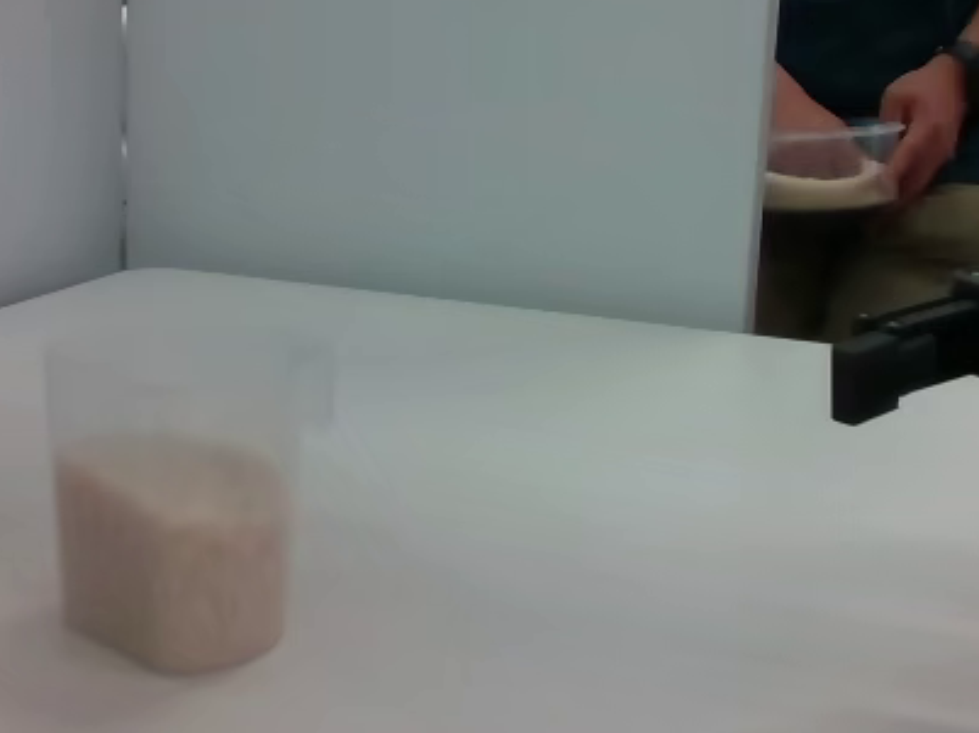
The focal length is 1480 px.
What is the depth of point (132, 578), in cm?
37.3
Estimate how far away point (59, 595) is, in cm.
42.1
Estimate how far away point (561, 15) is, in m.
0.799
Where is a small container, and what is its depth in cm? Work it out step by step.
Pixel: (174, 424)
Opposite edges: (57, 502), (293, 502)
Size in pixels = 293 − 57 = 236 px
Real size ≈ 6.2 cm
Distance = focal length × real size ÷ size in pixels = 1480 × 6.2 ÷ 236 = 38.9 cm
